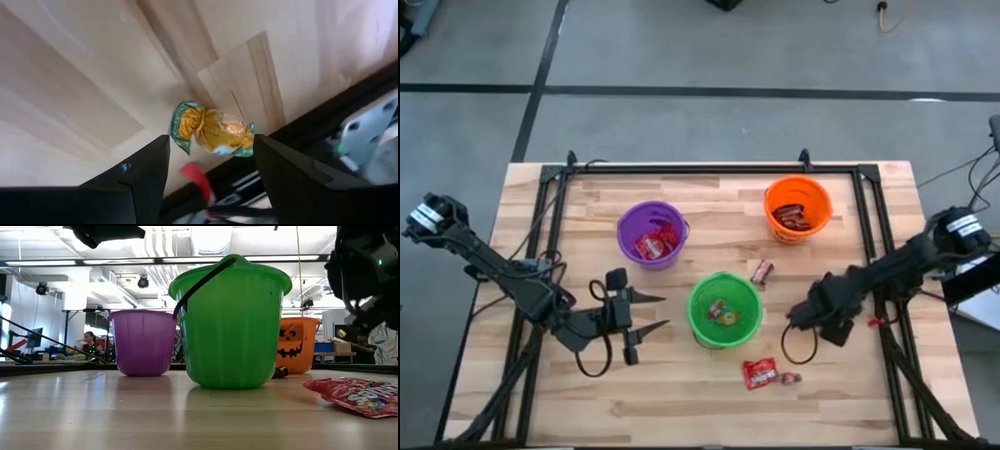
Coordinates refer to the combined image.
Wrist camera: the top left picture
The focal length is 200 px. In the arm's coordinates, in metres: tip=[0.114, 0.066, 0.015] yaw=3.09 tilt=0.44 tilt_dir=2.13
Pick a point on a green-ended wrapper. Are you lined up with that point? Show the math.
Green-ended wrapper: at (211, 130)
Where the gripper would land: (215, 138)
Error right in the picture ~ -0.001 m
Error up in the picture ~ 0.003 m
Picture right, in the arm's axes = (cos(yaw), sin(yaw)) = (cos(3.09), sin(3.09)) = (-0.999, 0.052)
Picture up, in the arm's axes = (-sin(yaw), cos(yaw)) = (-0.052, -0.999)
Move = error right * picture right + error up * picture up = -0.001 * (-0.999, 0.052) + 0.003 * (-0.052, -0.999) = (0.001, -0.003) m
Target = tip + move = (0.114, 0.066) + (0.001, -0.003) = (0.115, 0.063) m
Length of the move = sqrt(0.001**2 + (-0.003)**2) = 0.003 m
Lined up (within 0.02 m)? 0.003 < 0.02, so yes
